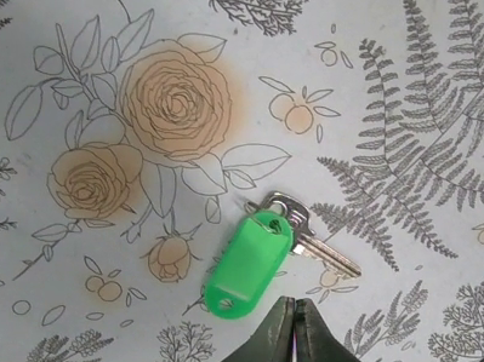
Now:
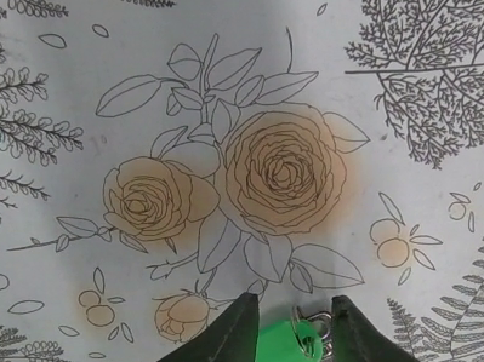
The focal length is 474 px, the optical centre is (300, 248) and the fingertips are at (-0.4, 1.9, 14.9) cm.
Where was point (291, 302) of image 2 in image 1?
[243, 202]
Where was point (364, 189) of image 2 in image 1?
[246, 81]
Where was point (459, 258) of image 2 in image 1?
[354, 95]
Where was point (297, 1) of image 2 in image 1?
out of view
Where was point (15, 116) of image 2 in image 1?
out of view
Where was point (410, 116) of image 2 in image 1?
[246, 2]
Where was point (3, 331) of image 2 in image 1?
[48, 342]
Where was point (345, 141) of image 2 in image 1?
[207, 52]
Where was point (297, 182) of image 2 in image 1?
[191, 105]
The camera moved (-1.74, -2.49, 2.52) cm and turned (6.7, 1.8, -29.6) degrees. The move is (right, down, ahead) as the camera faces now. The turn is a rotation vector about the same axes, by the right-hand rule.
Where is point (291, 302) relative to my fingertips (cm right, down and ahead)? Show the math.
Match in image 1: (243, 202)
Lens distortion: small
With the camera's turn undone = (243, 202) rotated by (-6.7, -1.8, 29.6) degrees = (245, 229)
Shift in y = 229 − 302 = -73 px
Pixels from centre = 229 − 248 = -19 px
Depth = (focal length × move down − pixels from centre × move ahead) / shift = (474 × (-2.49) − (-19) × 2.52) / (-73) = (-1180.26 − (-47.88)) / (-73) = -1132.38 / (-73) = 15.5 cm
Right of the camera = (x − centre x) × depth / focal length = (291 − 300) × 15.5 / 474 = -0.3 cm
Down from the camera = (y − centre y) × depth / focal length = (302 − 248) × 15.5 / 474 = 1.8 cm
Offset = (right, down, depth) − fingertips = (-0.3, 1.8, 15.5) − (-0.4, 1.9, 14.9) = (0.1, -0.1, 0.6) cm
Between the fingers? yes
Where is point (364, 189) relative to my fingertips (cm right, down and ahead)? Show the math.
Match in image 1: (246, 81)
Lens distortion: small
With the camera's turn undone = (246, 81) rotated by (-6.7, -1.8, 29.6) degrees = (307, 130)
Shift in y = 130 − 189 = -59 px
Pixels from centre = 130 − 248 = -118 px
Depth = (focal length × move down − pixels from centre × move ahead) / shift = (474 × (-2.49) − (-118) × 2.52) / (-59) = (-1180.26 − (-297.36)) / (-59) = -882.9 / (-59) = 15.0 cm
Right of the camera = (x − centre x) × depth / focal length = (364 − 300) × 15.0 / 474 = 2.0 cm
Down from the camera = (y − centre y) × depth / focal length = (189 − 248) × 15.0 / 474 = -1.9 cm
Offset = (right, down, depth) − fingertips = (2.0, -1.9, 15.0) − (-0.4, 1.9, 14.9) = (2.4, -3.8, 0.1) cm
Between the fingers? no
